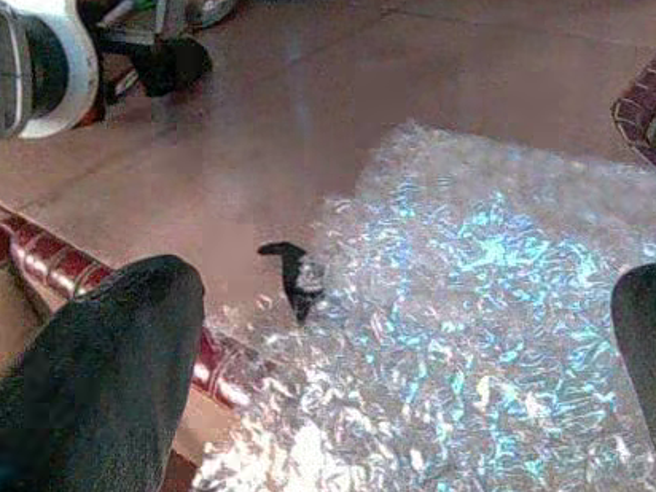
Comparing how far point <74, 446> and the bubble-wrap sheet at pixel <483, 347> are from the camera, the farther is the bubble-wrap sheet at pixel <483, 347>.
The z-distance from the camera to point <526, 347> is 5.7 inches.
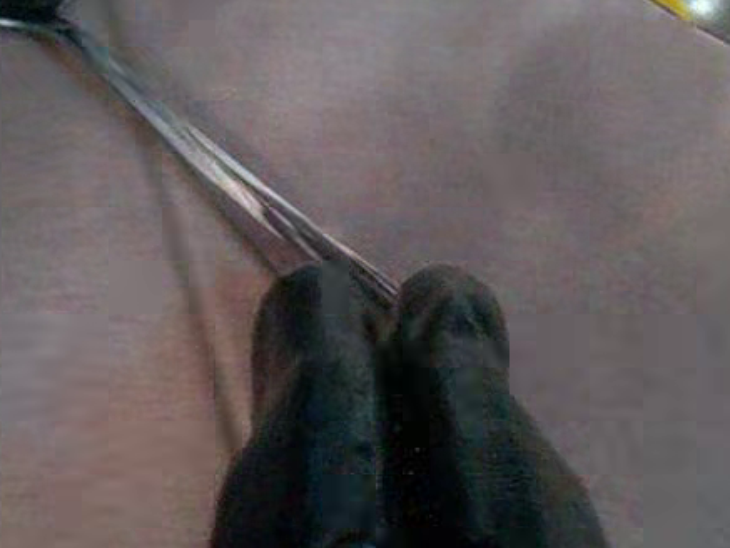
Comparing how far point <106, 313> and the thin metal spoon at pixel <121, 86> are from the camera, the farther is the thin metal spoon at pixel <121, 86>.
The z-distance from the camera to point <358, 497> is 2.2 inches.
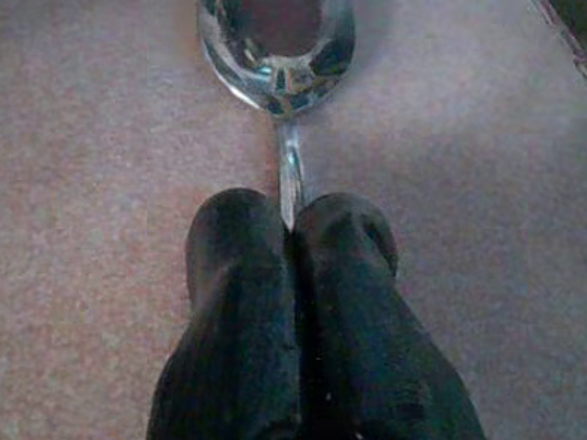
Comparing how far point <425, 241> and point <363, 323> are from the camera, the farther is point <425, 241>.
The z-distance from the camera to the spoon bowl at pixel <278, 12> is 6.0 inches.
